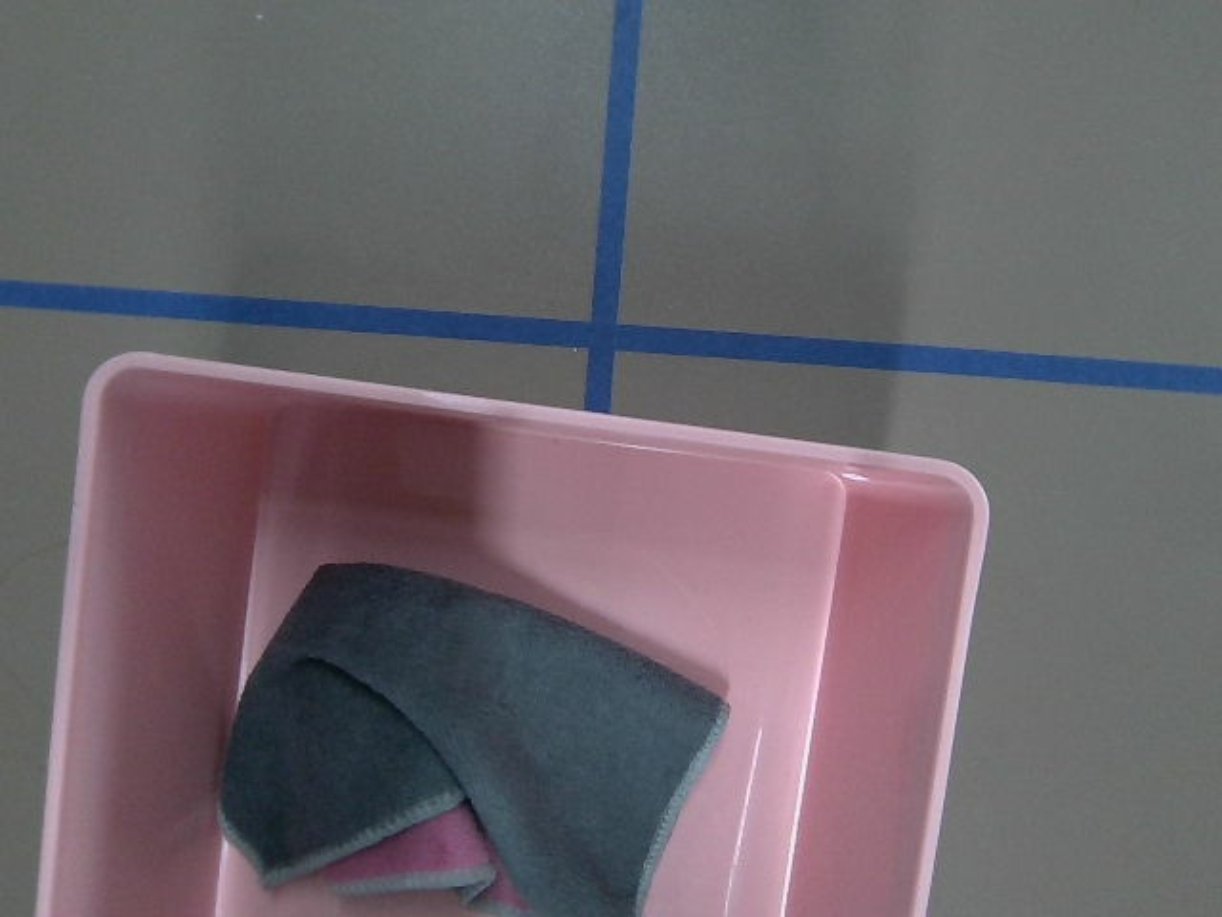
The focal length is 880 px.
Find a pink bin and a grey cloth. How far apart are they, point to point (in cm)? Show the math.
Pink bin: at (900, 631), depth ≈ 27.5 cm
Grey cloth: at (478, 736), depth ≈ 31.2 cm
Offset across the image ≈ 14.4 cm
Depth offset = 31.2 − 27.5 = 3.7 cm
Total distance = √(offset across the image² + depth offset²) = √(14.4² + 3.7²) = 14.9 cm
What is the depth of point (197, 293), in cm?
33.5
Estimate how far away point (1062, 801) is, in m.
0.344
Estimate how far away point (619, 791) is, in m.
0.337
